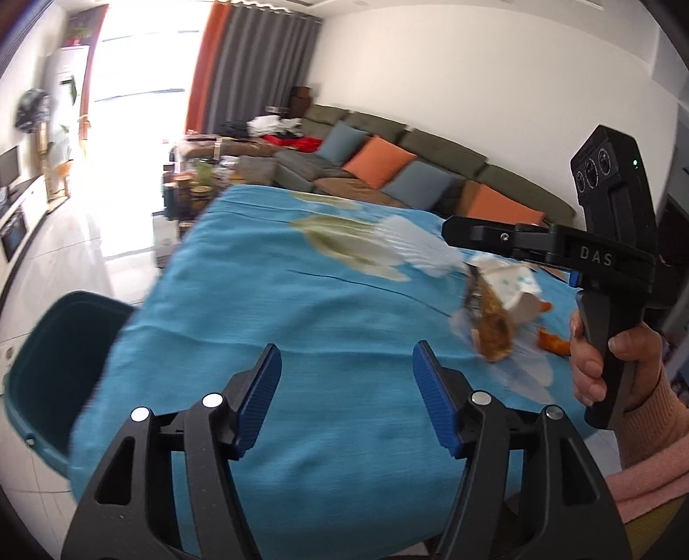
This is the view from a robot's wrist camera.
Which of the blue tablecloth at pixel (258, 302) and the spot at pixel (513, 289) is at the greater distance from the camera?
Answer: The farther one is the spot at pixel (513, 289).
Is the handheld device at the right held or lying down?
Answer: held in a hand
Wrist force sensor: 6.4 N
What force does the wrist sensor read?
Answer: 6.4 N
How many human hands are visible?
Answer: one
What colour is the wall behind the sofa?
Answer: white
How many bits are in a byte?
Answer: eight
